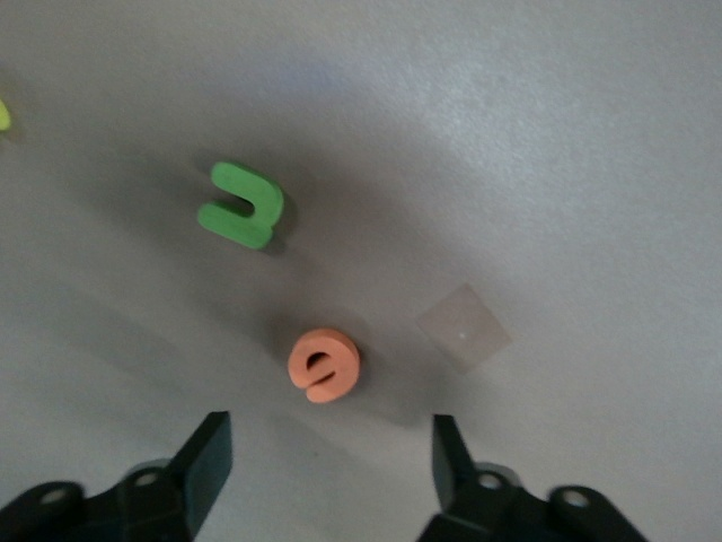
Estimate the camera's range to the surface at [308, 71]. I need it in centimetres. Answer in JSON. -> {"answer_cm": 13.9}
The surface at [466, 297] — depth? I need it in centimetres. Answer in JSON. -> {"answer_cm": 15.9}
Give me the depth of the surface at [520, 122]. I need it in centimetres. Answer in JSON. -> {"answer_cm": 14.2}
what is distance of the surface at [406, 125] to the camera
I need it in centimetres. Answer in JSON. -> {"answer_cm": 14.3}
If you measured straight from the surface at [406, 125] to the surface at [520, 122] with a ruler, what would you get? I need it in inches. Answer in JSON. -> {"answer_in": 1.5}
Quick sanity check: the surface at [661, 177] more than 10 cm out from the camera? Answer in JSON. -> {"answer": true}
